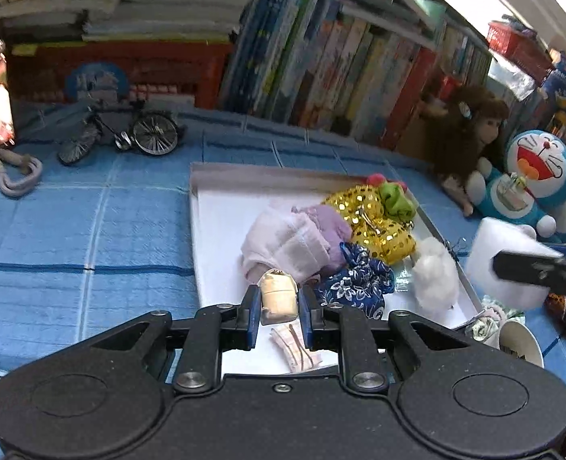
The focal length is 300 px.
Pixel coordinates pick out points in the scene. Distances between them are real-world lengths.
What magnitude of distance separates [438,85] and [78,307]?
0.667 m

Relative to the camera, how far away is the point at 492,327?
264 mm

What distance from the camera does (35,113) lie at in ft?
1.010

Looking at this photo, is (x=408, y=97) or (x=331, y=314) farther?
(x=408, y=97)

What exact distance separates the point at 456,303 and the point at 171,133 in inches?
17.01

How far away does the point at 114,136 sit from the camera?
0.337 meters

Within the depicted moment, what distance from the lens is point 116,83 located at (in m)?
0.345

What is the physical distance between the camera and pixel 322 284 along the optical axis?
26.7cm

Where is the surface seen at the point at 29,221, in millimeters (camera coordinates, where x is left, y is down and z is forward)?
(258, -6, 225)

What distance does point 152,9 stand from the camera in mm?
277

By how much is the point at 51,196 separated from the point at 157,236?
0.139 metres

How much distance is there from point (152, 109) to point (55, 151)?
0.153 m

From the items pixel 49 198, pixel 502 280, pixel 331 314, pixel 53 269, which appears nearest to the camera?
pixel 331 314

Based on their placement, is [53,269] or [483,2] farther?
[483,2]

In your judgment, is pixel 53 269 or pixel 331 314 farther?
pixel 53 269

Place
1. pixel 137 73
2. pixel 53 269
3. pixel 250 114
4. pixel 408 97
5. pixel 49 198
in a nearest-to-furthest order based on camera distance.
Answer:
pixel 53 269, pixel 49 198, pixel 137 73, pixel 250 114, pixel 408 97

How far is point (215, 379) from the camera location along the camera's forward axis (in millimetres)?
62

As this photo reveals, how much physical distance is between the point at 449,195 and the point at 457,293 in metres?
0.312

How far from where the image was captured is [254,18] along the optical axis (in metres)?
0.348

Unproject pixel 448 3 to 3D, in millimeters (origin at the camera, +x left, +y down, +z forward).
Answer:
(-337, -453, 409)

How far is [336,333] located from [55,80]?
19.00 inches

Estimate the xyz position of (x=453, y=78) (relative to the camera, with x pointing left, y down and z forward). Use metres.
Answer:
(-0.344, -0.301, 0.478)

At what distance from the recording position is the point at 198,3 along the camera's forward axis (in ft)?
0.954
